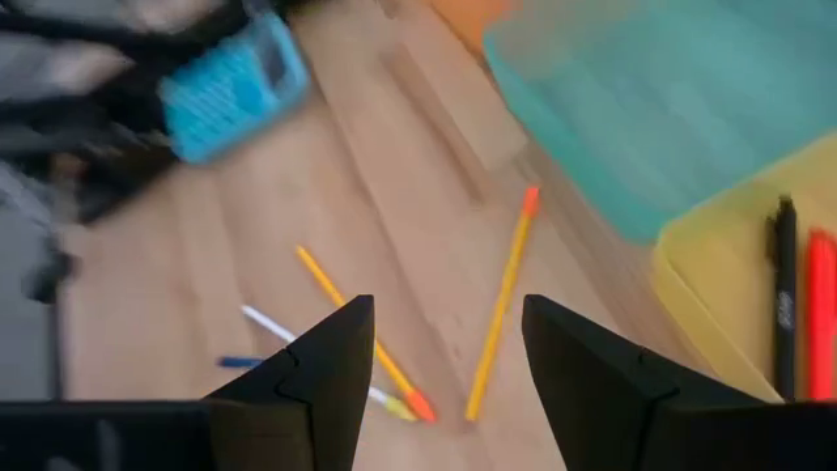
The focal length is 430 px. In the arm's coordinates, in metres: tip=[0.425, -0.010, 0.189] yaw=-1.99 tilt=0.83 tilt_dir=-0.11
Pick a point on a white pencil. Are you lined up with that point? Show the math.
White pencil: at (382, 398)
Spot straight below the gripper: (527, 380)
Error right in the picture ≈ -0.101 m
Error up in the picture ≈ -0.010 m
Picture right, in the arm's axes = (cos(yaw), sin(yaw)) = (cos(-1.99), sin(-1.99)) = (-0.407, -0.913)
Picture up, in the arm's axes = (-sin(yaw), cos(yaw)) = (0.913, -0.407)
Move = error right * picture right + error up * picture up = -0.101 * (-0.407, -0.913) + (-0.010) * (0.913, -0.407) = (0.032, 0.096) m
New position = tip + move = (0.425, -0.010) + (0.032, 0.096) = (0.457, 0.086) m
Length of the move = sqrt(0.032^2 + 0.096^2) = 0.101 m
Lined up (within 0.02 m)? 0.101 >= 0.02, so no
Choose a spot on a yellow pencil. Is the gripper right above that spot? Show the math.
Yellow pencil: at (530, 203)
Spot straight below the gripper: (527, 380)
Error right in the picture ≈ 0.014 m
Error up in the picture ≈ 0.125 m
Picture right, in the arm's axes = (cos(yaw), sin(yaw)) = (cos(-1.99), sin(-1.99)) = (-0.407, -0.913)
Picture up, in the arm's axes = (-sin(yaw), cos(yaw)) = (0.913, -0.407)
Move = error right * picture right + error up * picture up = 0.014 * (-0.407, -0.913) + 0.125 * (0.913, -0.407) = (0.108, -0.064) m
New position = tip + move = (0.425, -0.010) + (0.108, -0.064) = (0.533, -0.074) m
Length of the move = sqrt(0.108^2 + (-0.064)^2) = 0.126 m
Lined up (within 0.02 m)? 0.126 >= 0.02, so no
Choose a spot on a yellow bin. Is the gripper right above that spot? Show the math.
Yellow bin: at (713, 270)
Spot straight below the gripper: (527, 380)
Error right in the picture ≈ 0.121 m
Error up in the picture ≈ 0.064 m
Picture right, in the arm's axes = (cos(yaw), sin(yaw)) = (cos(-1.99), sin(-1.99)) = (-0.407, -0.913)
Picture up, in the arm's axes = (-sin(yaw), cos(yaw)) = (0.913, -0.407)
Move = error right * picture right + error up * picture up = 0.121 * (-0.407, -0.913) + 0.064 * (0.913, -0.407) = (0.009, -0.137) m
New position = tip + move = (0.425, -0.010) + (0.009, -0.137) = (0.434, -0.147) m
Length of the move = sqrt(0.009^2 + (-0.137)^2) = 0.137 m
Lined up (within 0.02 m)? 0.137 >= 0.02, so no
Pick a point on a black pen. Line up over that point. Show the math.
Black pen: at (782, 221)
Spot straight below the gripper: (527, 380)
Error right in the picture ≈ 0.163 m
Error up in the picture ≈ 0.088 m
Picture right, in the arm's axes = (cos(yaw), sin(yaw)) = (cos(-1.99), sin(-1.99)) = (-0.407, -0.913)
Picture up, in the arm's axes = (-sin(yaw), cos(yaw)) = (0.913, -0.407)
Move = error right * picture right + error up * picture up = 0.163 * (-0.407, -0.913) + 0.088 * (0.913, -0.407) = (0.014, -0.185) m
New position = tip + move = (0.425, -0.010) + (0.014, -0.185) = (0.439, -0.195) m
Length of the move = sqrt(0.014^2 + (-0.185)^2) = 0.186 m
Lined up before moving (within 0.02 m)? 0.186 >= 0.02, so no
